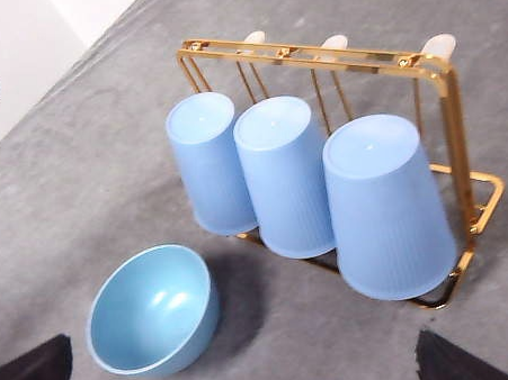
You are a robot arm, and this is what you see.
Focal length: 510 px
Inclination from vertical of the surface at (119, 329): 29 degrees
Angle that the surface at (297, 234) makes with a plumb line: 8 degrees
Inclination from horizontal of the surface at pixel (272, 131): 6 degrees
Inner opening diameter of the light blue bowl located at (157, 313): 11.2 centimeters
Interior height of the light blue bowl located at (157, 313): 4.8 centimeters
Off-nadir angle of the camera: 47 degrees
